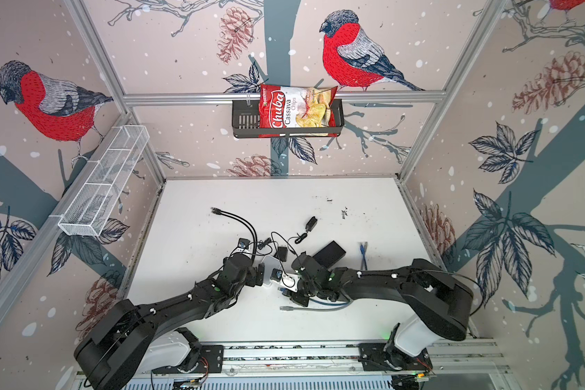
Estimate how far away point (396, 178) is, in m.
1.276
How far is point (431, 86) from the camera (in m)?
0.956
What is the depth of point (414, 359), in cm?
62.3
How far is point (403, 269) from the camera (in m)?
0.519
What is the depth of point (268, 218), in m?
1.083
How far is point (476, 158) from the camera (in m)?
0.821
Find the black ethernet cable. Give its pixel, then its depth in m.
(215, 211), 1.110 m
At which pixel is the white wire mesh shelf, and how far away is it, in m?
(86, 214), 0.714 m
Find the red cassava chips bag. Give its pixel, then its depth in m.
(280, 106), 0.905 m
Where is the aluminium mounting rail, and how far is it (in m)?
(328, 362), 0.741 m
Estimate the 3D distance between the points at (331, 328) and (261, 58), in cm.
94.1
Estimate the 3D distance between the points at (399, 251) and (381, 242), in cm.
7.1
